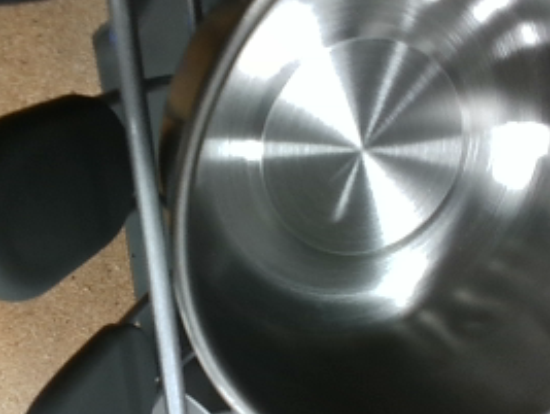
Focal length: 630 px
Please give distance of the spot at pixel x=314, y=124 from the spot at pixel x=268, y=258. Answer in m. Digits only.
0.038
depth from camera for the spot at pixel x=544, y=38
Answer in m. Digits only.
0.158
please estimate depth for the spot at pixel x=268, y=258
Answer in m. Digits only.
0.167
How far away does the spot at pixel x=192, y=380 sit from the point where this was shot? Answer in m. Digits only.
0.218
